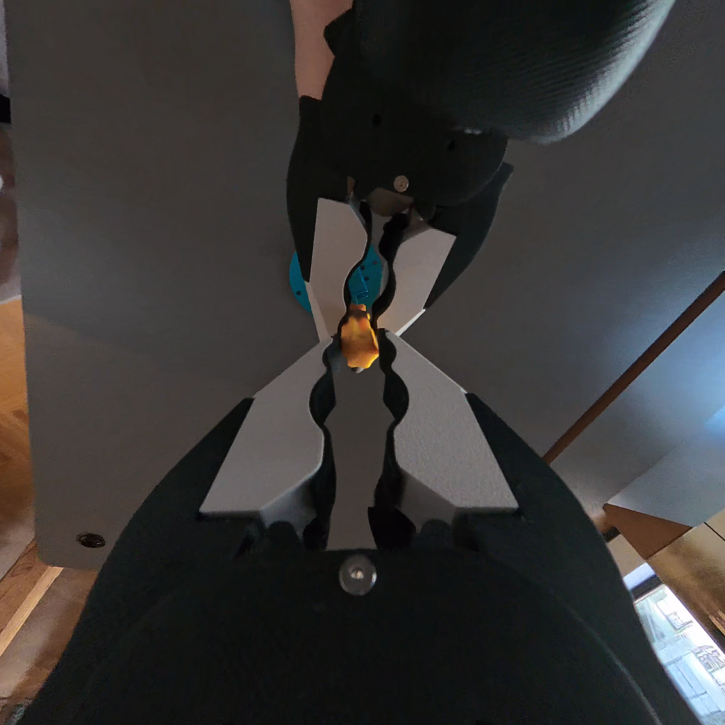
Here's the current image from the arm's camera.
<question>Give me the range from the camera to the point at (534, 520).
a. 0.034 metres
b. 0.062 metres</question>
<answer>b.</answer>
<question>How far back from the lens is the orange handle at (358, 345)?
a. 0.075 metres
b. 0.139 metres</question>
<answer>b.</answer>
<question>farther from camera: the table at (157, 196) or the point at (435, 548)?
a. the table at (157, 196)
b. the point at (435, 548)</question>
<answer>a.</answer>
